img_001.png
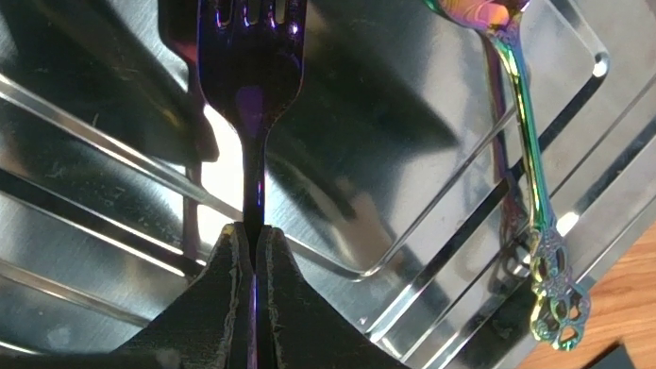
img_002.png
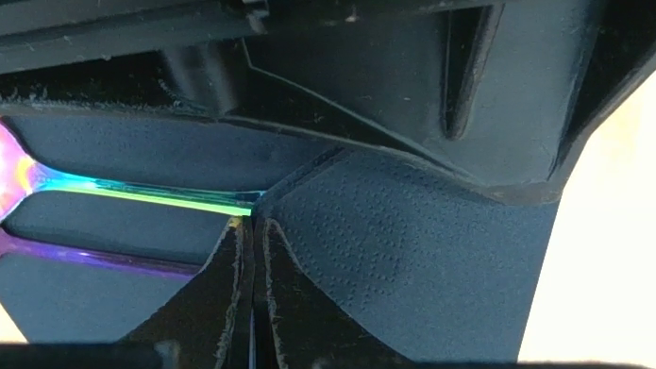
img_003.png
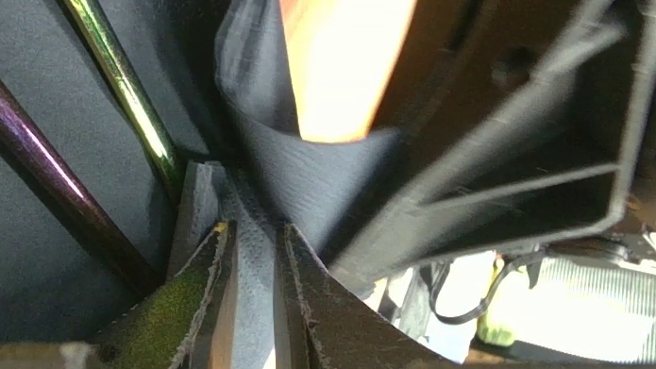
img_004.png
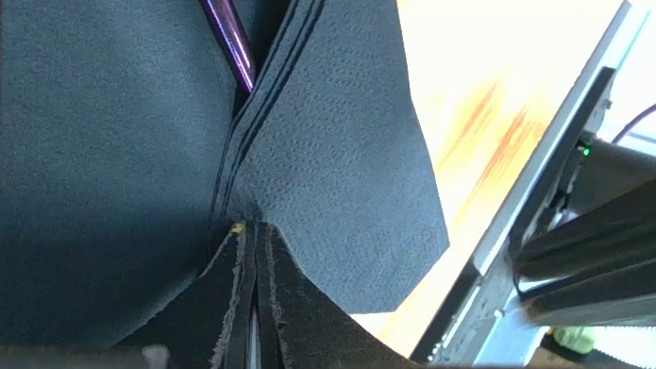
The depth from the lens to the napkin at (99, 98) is 10 cm.
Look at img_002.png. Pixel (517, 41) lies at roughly 9 cm from the camera.
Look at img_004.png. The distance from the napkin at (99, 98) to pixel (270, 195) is 6 cm.
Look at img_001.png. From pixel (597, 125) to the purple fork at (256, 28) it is 15 cm.
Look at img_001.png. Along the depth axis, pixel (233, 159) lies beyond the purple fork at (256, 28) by 4 cm.
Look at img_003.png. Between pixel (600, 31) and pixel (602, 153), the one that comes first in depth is pixel (600, 31).
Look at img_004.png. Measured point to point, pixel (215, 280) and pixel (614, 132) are 58 cm apart.
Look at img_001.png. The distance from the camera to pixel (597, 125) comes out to 22 cm.
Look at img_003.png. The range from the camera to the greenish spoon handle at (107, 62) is 10 cm.
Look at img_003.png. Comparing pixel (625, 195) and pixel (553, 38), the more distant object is pixel (625, 195).
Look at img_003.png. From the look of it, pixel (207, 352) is 8 cm from the camera.
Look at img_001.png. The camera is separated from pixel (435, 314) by 24 cm.
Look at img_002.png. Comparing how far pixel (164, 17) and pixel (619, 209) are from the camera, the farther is pixel (619, 209).
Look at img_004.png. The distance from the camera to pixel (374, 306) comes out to 23 cm.
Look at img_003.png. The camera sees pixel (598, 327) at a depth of 423 cm.
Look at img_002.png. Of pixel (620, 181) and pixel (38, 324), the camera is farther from pixel (38, 324).
